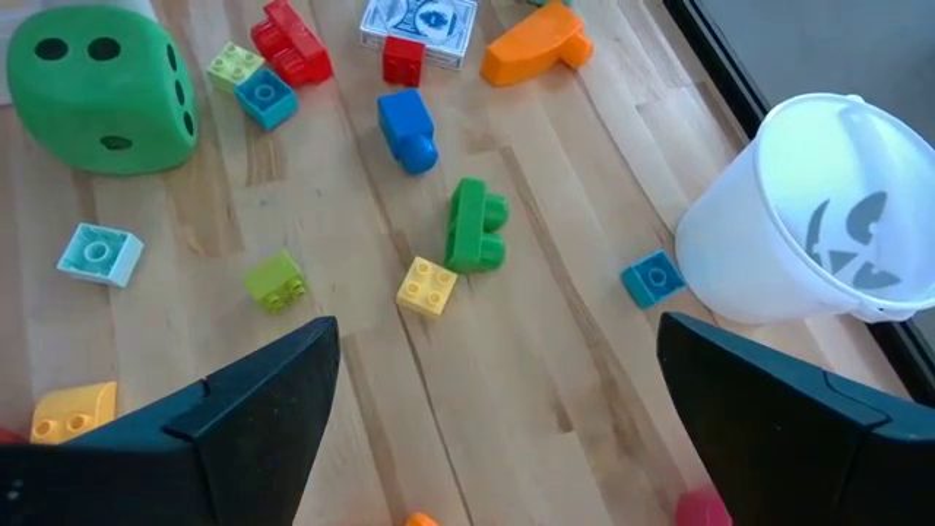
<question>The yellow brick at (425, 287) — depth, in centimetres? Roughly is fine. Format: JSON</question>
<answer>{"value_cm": 32}</answer>
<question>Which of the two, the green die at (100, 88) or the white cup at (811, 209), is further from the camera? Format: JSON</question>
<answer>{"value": "white cup"}</answer>
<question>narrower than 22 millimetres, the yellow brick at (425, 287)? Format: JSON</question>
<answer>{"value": false}</answer>
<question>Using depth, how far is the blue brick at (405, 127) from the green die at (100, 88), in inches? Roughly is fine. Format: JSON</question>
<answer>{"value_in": 7}</answer>
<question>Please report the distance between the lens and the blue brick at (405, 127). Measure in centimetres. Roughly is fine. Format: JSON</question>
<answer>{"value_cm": 35}</answer>
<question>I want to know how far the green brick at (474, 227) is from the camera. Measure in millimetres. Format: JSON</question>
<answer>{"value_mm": 332}</answer>
